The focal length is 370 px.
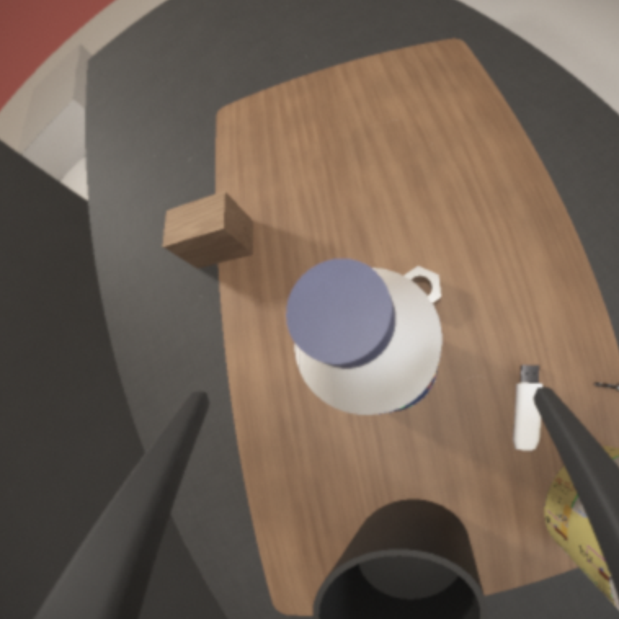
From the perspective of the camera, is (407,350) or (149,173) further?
(149,173)

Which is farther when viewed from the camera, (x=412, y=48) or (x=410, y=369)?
(x=412, y=48)

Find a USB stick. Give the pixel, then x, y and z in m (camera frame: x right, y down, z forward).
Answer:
[526,410], at (0.131, 0.063, 0.192)

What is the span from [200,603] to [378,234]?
0.67 metres

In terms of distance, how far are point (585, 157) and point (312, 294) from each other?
0.912 ft

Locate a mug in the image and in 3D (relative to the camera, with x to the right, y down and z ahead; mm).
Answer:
(404,596), at (57, 191, 188)

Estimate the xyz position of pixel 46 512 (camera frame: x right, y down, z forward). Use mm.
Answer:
(-377, 283, 378)

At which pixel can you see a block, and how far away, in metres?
[209, 231], 0.253 metres

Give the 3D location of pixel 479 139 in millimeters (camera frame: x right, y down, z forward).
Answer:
(136, -139, 257)

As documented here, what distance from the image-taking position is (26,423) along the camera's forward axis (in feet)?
1.43

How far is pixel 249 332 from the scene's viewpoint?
27.6 centimetres

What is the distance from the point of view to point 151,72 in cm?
45.0

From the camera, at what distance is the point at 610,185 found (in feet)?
0.69

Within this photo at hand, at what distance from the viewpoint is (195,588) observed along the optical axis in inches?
20.27

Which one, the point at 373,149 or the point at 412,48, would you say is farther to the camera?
the point at 412,48

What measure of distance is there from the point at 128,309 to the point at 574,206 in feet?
1.28

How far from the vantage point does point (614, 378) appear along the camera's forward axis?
0.601ft

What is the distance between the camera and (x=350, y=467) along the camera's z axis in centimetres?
22.8

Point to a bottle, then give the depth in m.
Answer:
(353, 327), 0.098 m

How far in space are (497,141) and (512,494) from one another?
26.4 centimetres

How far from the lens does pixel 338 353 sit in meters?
0.10

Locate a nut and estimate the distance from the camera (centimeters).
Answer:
(427, 280), 23.5 centimeters
